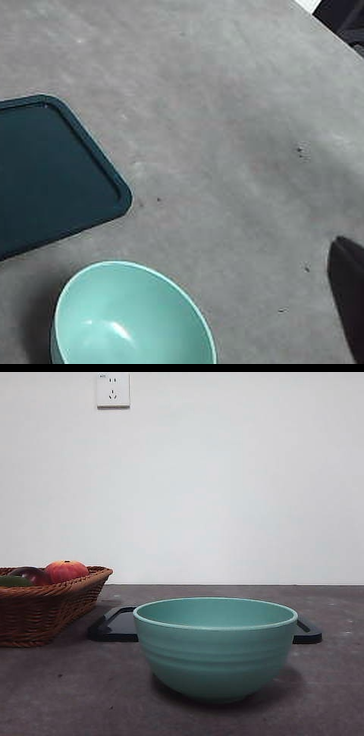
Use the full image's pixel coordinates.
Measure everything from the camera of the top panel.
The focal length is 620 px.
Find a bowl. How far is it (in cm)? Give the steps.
Position in the image: (133, 346)
Edges: (49, 348), (214, 348)
Apparent size = 214 - 49 = 165 px
True size ≈ 12.0 cm
Distance from the camera = focal length × true size / apparent size = 620 × 12.0 / 165 = 45.1 cm
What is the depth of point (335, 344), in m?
0.57
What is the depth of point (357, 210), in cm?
73.8
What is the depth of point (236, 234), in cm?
62.6
